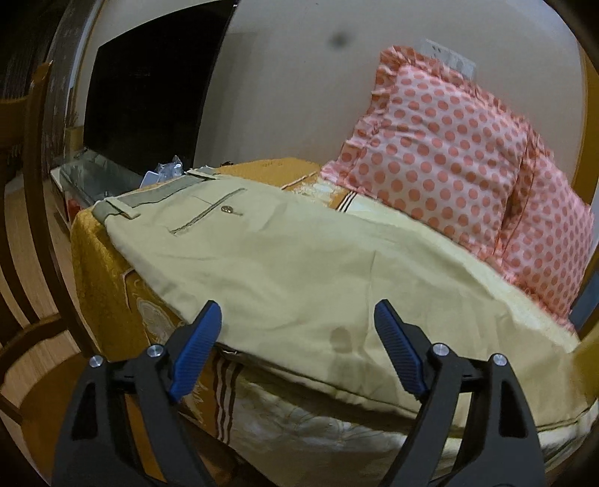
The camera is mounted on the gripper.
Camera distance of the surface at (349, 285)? Approx. 18.4 centimetres
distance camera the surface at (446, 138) Approx. 43.4 centimetres
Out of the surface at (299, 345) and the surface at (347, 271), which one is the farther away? The surface at (347, 271)
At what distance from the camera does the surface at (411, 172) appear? Approx. 47.2 centimetres
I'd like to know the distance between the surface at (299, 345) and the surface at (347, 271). Approx. 9.2 centimetres
